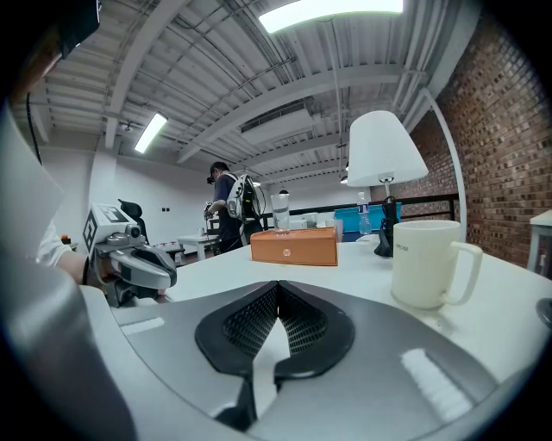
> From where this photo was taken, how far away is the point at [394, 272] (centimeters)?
Estimated at 13.8 cm.
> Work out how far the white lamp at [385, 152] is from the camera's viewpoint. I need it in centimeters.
It's roughly 20.9 cm from the lens.
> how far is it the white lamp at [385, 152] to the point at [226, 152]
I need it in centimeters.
My estimate is 411.2 cm.
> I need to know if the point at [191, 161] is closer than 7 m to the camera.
Yep.
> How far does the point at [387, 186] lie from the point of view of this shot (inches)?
It's about 11.3 in away.
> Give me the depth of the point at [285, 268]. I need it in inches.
Maybe 12.1 in.
